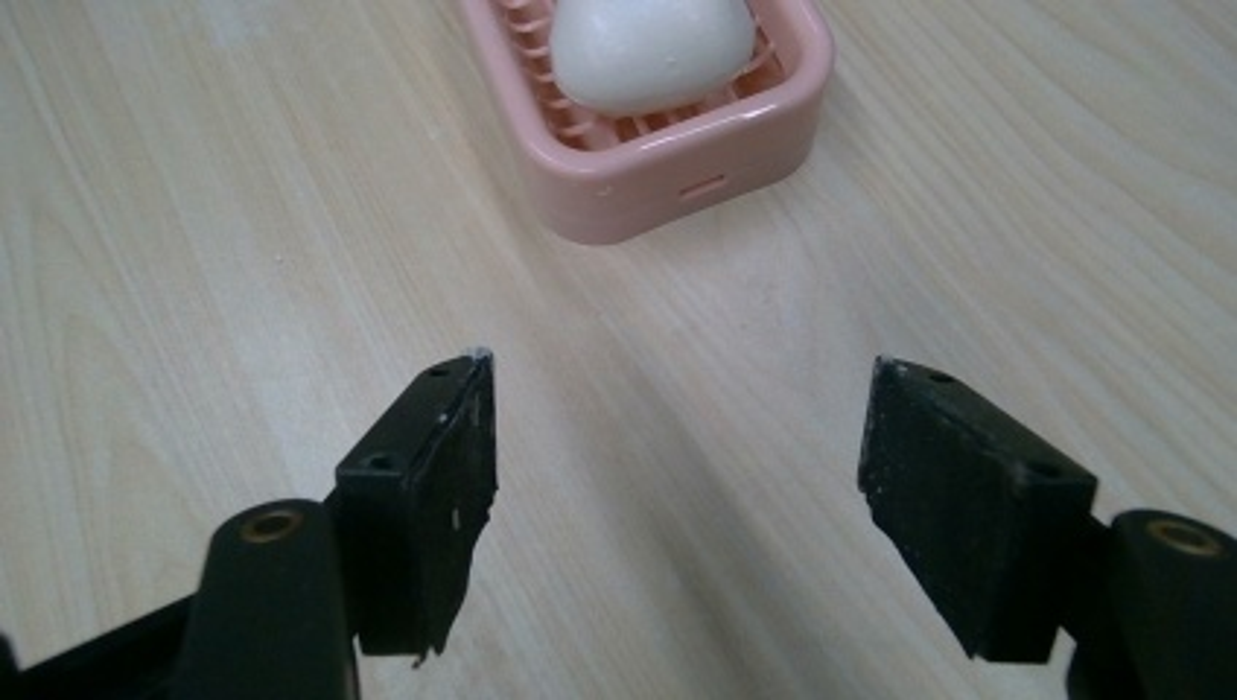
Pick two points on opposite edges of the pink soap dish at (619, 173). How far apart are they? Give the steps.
Actual size ~ 7.9 cm
Edges: (509, 122), (815, 122)
Size in the image = 815 - 509 = 306 px
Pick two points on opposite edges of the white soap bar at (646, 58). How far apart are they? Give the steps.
Actual size ~ 4.8 cm
Edges: (552, 58), (748, 58)
Size in the image = 748 - 552 = 196 px
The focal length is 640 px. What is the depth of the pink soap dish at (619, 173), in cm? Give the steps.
Depth = focal length * actual size / size in the image = 640 * 7.9 / 306 = 16.5 cm
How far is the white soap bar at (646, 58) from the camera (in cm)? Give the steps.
Depth = focal length * actual size / size in the image = 640 * 4.8 / 196 = 15.7 cm
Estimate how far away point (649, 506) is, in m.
0.160
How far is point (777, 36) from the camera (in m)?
0.169
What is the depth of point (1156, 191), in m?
0.178
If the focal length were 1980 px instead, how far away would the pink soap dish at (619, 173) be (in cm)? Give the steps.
Depth = focal length * actual size / size in the image = 1980 * 7.9 / 306 = 51.1 cm
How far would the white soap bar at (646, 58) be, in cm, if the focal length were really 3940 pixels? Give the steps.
Depth = focal length * actual size / size in the image = 3940 * 4.8 / 196 = 96.5 cm
